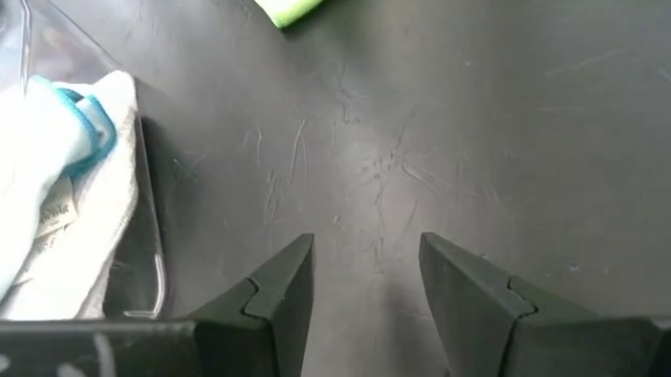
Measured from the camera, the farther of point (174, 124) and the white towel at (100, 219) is point (174, 124).
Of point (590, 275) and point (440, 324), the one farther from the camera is point (590, 275).
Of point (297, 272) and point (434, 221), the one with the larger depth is point (434, 221).
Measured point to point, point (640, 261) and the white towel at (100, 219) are 26.2 centimetres apart.
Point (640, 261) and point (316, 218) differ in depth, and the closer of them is point (640, 261).
